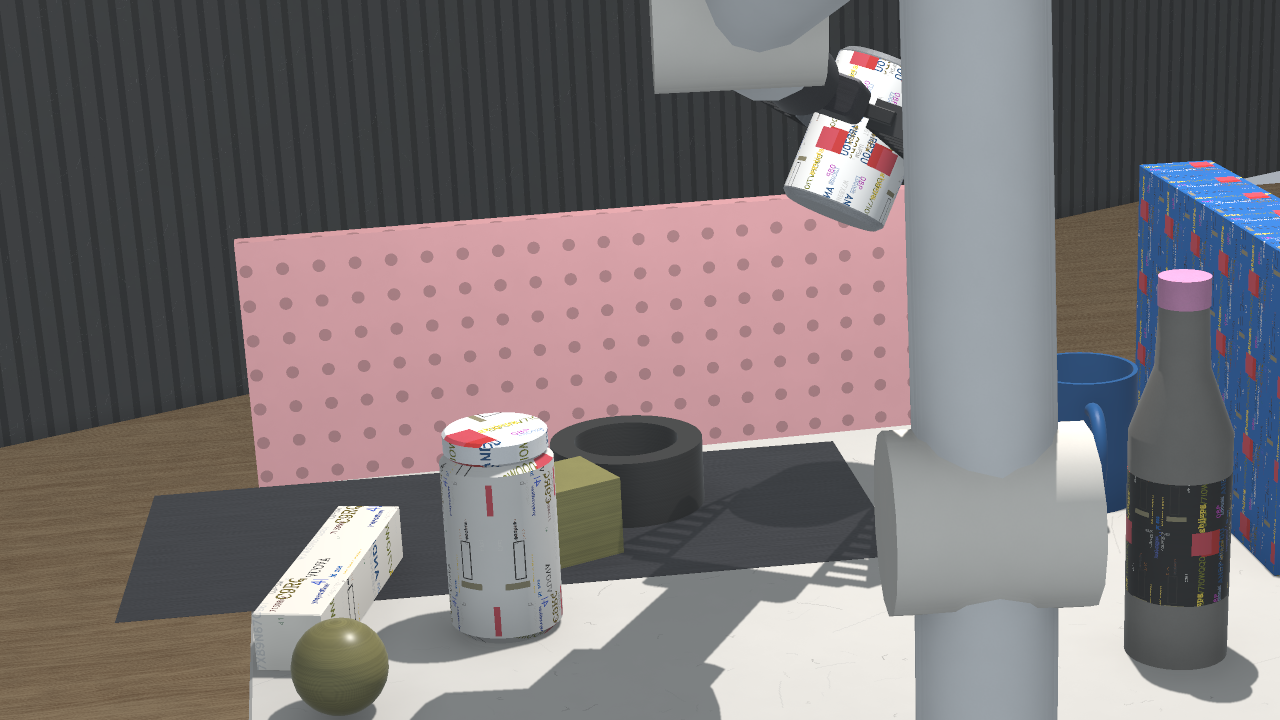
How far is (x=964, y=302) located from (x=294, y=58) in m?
3.899

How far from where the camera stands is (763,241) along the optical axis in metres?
2.002

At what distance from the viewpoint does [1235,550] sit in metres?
1.425

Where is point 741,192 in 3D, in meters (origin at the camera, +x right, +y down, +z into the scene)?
(0.259, -0.427, 5.445)

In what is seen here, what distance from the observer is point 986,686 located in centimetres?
99.4

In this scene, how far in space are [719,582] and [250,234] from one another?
346.4cm

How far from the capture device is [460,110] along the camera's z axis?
16.238 ft

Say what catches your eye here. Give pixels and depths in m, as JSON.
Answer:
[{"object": "jar", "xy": [501, 527], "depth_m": 1.307}]

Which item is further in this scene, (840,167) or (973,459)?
(840,167)

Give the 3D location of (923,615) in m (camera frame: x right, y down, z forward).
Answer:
(0.134, 0.120, 1.006)

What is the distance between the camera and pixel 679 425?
1580 mm

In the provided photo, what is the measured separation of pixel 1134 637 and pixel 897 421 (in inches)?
32.12

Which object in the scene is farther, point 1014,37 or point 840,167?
point 840,167

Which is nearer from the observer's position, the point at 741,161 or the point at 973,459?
the point at 973,459

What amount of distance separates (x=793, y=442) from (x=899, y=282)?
1.319ft

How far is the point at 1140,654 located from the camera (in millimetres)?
1264

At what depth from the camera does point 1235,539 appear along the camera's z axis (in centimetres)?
144.3

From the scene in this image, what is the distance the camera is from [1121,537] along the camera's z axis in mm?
1456
